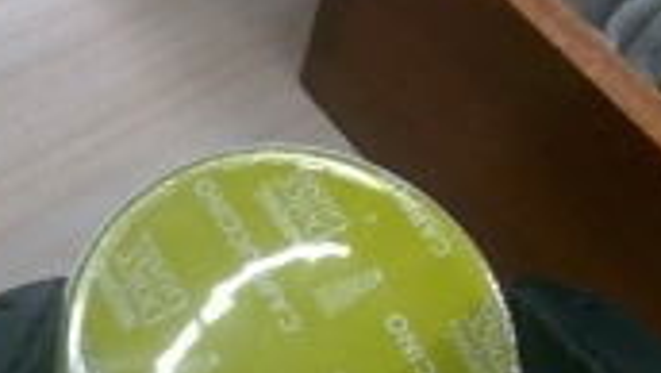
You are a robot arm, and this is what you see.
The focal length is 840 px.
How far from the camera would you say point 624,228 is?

12.0 cm

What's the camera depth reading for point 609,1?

13.7 cm

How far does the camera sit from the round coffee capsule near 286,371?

8.3 cm

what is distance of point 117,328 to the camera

8.3 cm

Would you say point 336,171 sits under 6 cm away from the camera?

no

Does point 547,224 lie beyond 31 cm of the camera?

no

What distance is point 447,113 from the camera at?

13.8 cm

